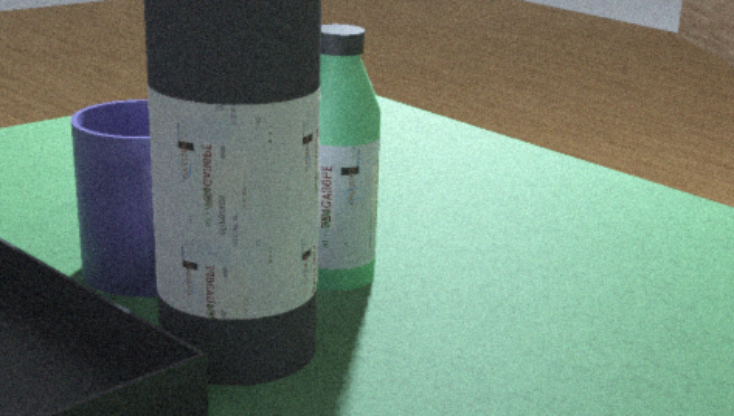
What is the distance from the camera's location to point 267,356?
23.40 inches

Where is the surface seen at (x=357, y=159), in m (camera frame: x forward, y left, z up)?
(0.686, 0.006, 0.030)

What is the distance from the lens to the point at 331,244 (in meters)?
0.703

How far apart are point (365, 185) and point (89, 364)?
0.201m

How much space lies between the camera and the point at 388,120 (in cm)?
108.9

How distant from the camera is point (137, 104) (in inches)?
28.95

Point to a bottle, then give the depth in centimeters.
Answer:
(346,162), 68.4 centimeters

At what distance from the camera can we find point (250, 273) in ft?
1.883

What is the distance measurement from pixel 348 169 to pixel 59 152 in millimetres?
368

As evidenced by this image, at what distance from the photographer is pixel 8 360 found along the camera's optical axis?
0.608 meters

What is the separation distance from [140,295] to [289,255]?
154 mm

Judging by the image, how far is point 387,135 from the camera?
1040 millimetres

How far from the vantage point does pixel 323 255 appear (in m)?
0.706

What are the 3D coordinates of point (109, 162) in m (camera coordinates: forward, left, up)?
(0.666, 0.152, 0.027)
